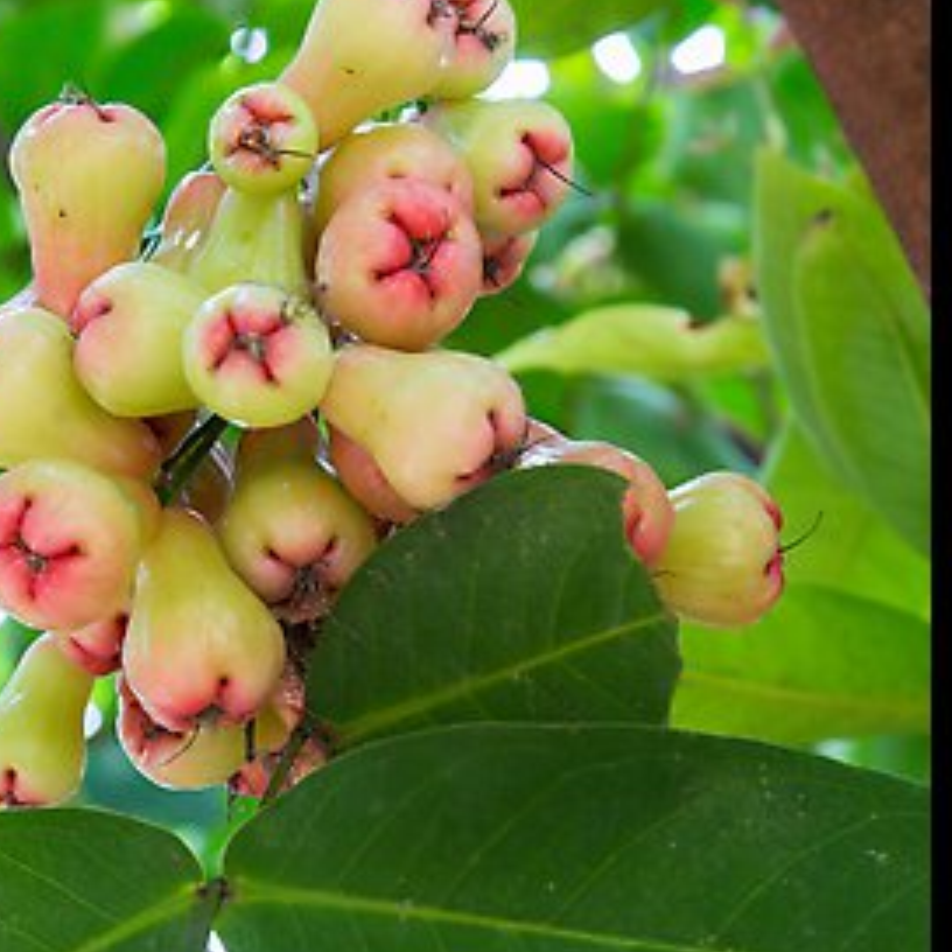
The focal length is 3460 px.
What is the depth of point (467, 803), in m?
0.694
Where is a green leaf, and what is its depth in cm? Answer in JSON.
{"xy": [600, 936], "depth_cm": 69.8}
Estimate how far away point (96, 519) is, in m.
0.685
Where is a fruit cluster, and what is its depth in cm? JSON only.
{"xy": [267, 390], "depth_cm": 67.3}
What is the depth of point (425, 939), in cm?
70.3
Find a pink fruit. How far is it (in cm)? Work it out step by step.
Pixel: (197, 631)
Endpoints: (169, 509), (215, 722)
Size in the image = sqrt((215 - 169)^2 + (722 - 509)^2) = 218 px
Physical size: about 4.3 cm
Depth = focal length * physical size / size in the image = 3460 * 4.3 / 218 = 68.2 cm
